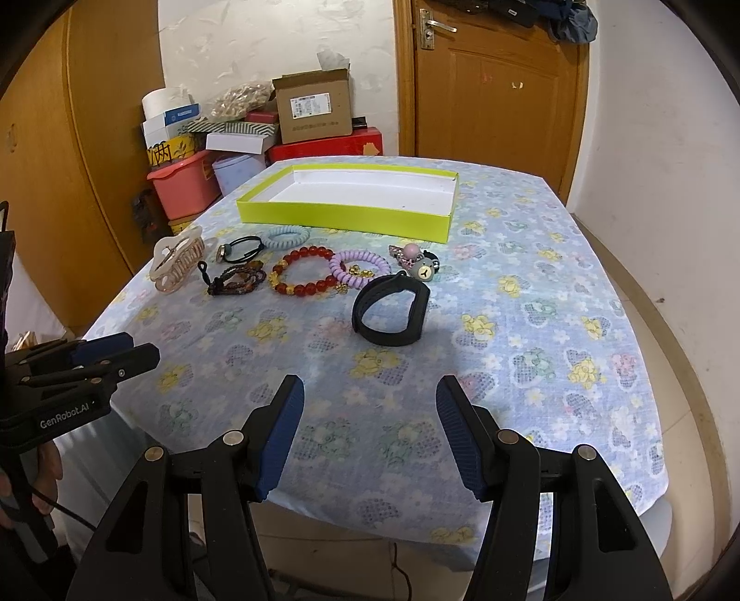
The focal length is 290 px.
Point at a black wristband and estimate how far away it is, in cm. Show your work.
Pixel: (381, 286)
Edges: (355, 300), (425, 315)
Size in the image = √((425 - 355)² + (315 - 300)²) = 72 px
Actual size ≈ 5.3 cm
Depth = focal length × actual size / size in the image = 290 × 5.3 / 72 = 21.3 cm
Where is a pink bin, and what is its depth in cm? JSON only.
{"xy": [186, 186], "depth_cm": 75.6}
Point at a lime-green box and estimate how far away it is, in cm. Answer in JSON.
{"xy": [355, 197], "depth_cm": 38.0}
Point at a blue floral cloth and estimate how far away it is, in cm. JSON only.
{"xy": [527, 322], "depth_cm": 20.6}
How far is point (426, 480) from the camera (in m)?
0.131
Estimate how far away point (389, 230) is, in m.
0.298
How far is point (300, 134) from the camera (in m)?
0.815
